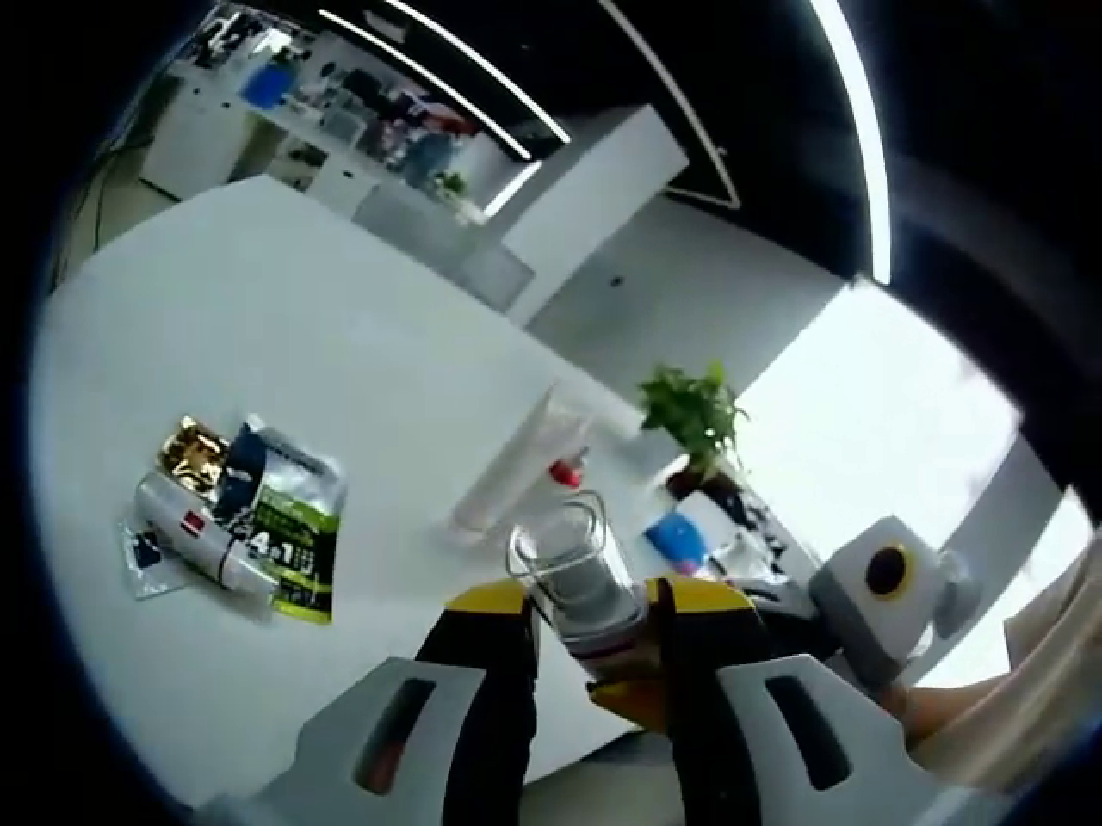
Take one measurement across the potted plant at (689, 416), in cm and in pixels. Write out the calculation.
True span ≈ 35.0 cm
Edge pixels: (664, 366), (716, 469)
Span in pixels = √((716 - 664)² + (469 - 366)²) = 115 px
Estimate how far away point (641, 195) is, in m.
2.528
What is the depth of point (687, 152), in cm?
253.1
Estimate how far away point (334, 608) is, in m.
0.186
